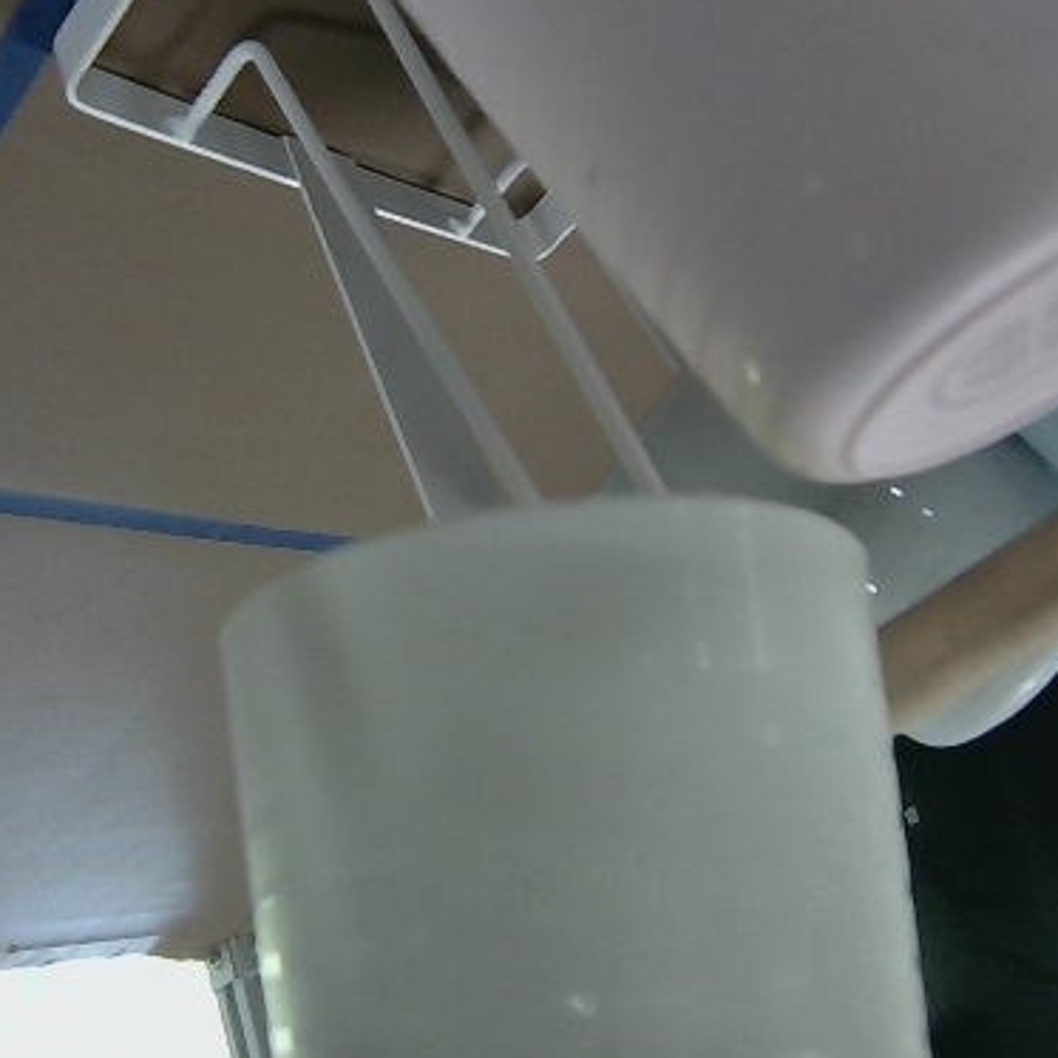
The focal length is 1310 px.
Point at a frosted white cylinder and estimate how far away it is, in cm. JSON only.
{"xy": [580, 877], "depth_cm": 9.9}
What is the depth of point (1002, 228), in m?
0.11
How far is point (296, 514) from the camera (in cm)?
42.0
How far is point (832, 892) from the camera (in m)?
0.11
